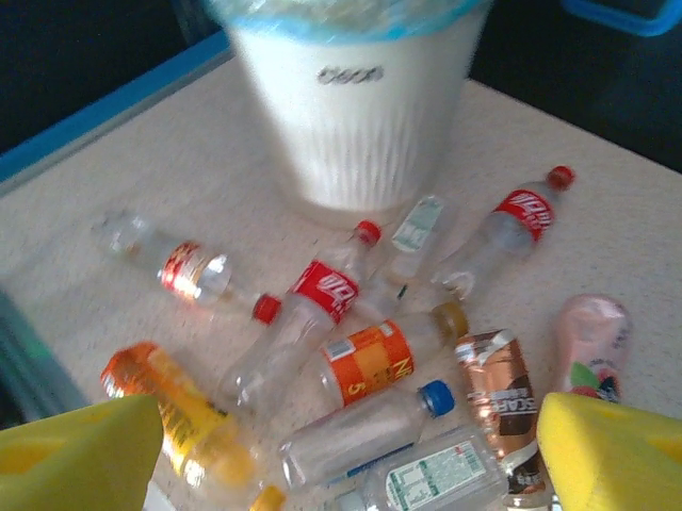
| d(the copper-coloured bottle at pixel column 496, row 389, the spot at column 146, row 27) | 772 millimeters. |
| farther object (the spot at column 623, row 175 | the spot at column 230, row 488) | The spot at column 623, row 175. |
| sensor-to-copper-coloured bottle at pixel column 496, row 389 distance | 363 millimeters. |
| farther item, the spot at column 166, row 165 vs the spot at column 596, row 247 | The spot at column 166, row 165. |
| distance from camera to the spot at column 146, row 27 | 704 millimeters. |
